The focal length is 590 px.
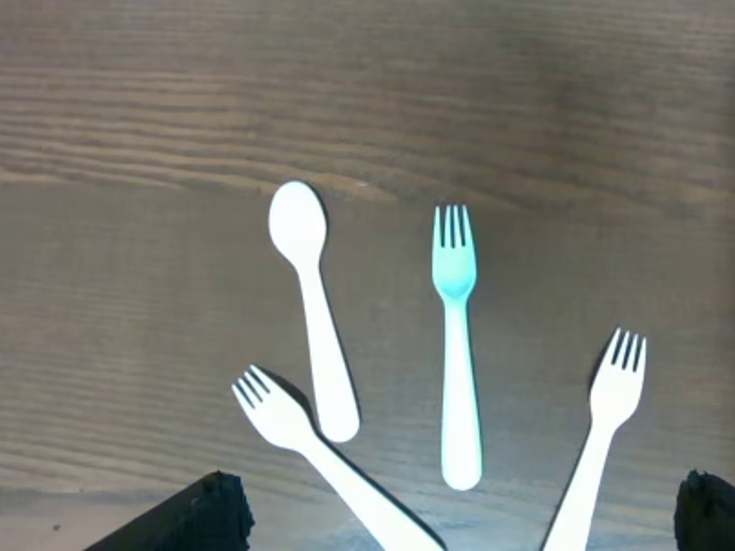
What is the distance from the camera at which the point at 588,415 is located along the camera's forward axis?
317mm

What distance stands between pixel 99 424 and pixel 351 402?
0.500 ft

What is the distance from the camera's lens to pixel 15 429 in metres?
0.384

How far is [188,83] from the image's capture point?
0.412 m

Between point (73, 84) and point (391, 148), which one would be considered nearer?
point (391, 148)

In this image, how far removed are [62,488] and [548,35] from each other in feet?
1.322

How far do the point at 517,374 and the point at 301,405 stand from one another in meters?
0.126

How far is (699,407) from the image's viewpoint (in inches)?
12.00

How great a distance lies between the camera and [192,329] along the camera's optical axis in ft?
1.229

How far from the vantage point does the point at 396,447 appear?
33.5 centimetres

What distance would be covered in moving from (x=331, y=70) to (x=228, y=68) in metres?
0.068

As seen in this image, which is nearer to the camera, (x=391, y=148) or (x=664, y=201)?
(x=664, y=201)

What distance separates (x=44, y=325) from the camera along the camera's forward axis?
395 millimetres

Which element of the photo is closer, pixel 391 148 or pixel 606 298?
pixel 606 298

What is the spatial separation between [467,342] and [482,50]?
0.187 m

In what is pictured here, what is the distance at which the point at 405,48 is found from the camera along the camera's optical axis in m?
0.387

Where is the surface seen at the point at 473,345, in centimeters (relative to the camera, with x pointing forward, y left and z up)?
(33.8, -6.2, -4.1)

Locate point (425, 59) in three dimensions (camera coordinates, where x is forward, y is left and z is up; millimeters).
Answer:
(383, -38, 138)

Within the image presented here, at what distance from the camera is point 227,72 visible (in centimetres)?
40.8

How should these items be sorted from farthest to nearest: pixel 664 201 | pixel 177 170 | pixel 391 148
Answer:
pixel 177 170 → pixel 391 148 → pixel 664 201

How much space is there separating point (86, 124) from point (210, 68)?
0.292 feet

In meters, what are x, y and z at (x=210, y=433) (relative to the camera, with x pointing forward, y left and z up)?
(0.359, 0.090, -0.092)

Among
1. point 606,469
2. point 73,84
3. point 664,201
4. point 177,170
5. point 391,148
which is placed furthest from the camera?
point 73,84
